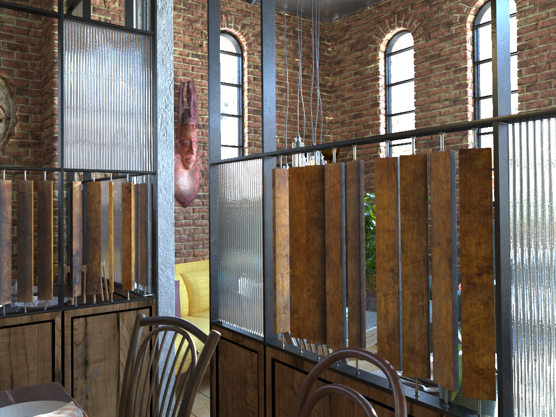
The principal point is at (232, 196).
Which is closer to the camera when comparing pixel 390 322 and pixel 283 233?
pixel 390 322

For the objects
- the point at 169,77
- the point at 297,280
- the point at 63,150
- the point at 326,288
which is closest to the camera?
the point at 326,288

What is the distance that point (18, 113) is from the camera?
11.8 ft

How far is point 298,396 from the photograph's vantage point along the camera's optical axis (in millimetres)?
1243

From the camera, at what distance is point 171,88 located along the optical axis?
2.62m

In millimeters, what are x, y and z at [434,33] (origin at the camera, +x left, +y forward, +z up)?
(-1826, 4344, 1478)

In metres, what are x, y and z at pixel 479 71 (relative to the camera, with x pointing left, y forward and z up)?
(-2.13, 4.14, 1.08)

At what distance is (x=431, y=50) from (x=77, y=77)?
3.48 m

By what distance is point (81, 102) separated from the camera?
210 centimetres

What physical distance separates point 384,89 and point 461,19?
994 millimetres

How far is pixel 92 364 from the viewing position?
6.88 feet

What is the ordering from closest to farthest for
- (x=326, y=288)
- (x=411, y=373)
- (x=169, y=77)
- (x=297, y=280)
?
(x=411, y=373)
(x=326, y=288)
(x=297, y=280)
(x=169, y=77)

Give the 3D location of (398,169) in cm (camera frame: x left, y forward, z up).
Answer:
(-39, 112, 6)

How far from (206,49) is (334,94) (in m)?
1.66

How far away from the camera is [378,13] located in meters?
4.87

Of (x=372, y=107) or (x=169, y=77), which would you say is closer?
(x=169, y=77)

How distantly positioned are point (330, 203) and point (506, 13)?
1.92 feet

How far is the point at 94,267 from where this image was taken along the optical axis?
2.12m

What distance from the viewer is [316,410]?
1.32 metres

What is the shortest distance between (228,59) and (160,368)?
3243mm

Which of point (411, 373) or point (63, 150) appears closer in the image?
point (411, 373)

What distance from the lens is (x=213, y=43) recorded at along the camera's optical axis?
1804 mm

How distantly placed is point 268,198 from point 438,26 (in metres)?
3.63
